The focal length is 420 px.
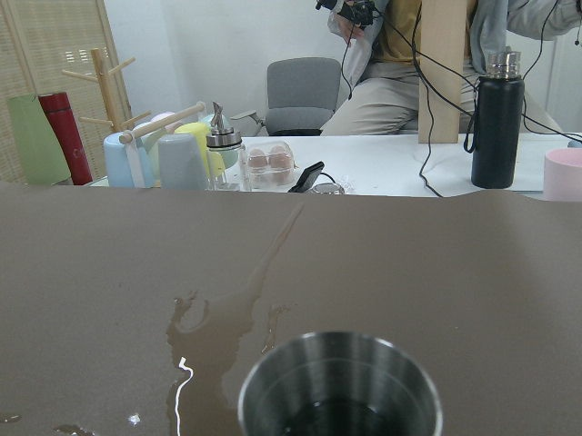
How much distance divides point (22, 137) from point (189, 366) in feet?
2.053

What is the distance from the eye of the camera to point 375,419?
0.115m

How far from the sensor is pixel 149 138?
0.677 metres

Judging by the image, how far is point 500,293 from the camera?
31.5 centimetres

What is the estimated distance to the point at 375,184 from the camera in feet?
2.722

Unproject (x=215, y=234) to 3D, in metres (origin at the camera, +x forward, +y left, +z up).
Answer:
(0.452, 0.081, -0.015)

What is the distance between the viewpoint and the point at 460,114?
3.283ft

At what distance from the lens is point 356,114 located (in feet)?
4.329

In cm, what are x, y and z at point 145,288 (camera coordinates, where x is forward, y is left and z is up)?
(36.8, 12.6, -5.9)

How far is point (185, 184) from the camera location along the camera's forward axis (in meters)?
0.639

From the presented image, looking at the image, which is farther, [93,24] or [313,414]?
[93,24]

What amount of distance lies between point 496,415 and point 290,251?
22.4cm

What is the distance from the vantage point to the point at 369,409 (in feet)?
0.384

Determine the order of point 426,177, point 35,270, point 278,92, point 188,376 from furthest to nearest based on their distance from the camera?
point 278,92 → point 426,177 → point 35,270 → point 188,376

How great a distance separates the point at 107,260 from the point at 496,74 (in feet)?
2.136

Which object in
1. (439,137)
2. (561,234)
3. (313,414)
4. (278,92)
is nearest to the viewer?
(313,414)

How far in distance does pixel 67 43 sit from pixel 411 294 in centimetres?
167.5

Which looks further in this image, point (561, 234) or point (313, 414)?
point (561, 234)

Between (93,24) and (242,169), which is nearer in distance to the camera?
(242,169)

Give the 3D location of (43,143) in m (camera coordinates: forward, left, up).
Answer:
(0.721, 0.424, 0.131)

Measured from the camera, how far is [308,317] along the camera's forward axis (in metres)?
0.311

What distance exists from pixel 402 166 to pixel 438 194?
17.6 centimetres

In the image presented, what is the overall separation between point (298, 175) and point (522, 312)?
0.640 meters
